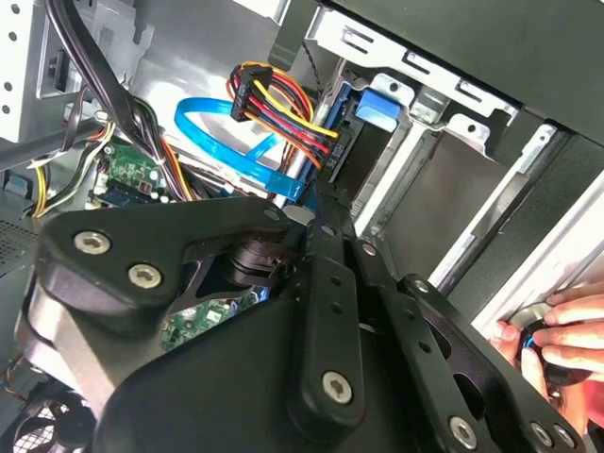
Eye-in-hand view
please estimate depth for the spot at (306, 332)
Measure in centimeters.
Answer: I'd say 7.1 centimetres.
The spot at (234, 286) or the spot at (547, 215), farther from camera?
Answer: The more distant is the spot at (547, 215).
Distance from camera to the spot at (177, 123) minus distance to the spot at (550, 16): what is it in centimeters?
Answer: It's 4.2 centimetres deeper.
Does the spot at (442, 126) lie farther from the camera than the spot at (598, 296)? (Y/N)
Answer: N
Kindly provide the distance between the spot at (177, 123) and the spot at (234, 286). Measure in centimeters.
Answer: 8.9 centimetres
What's the spatial distance between the spot at (306, 332) and the spot at (550, 16) in centimeters?
Answer: Close to 12.9 centimetres.
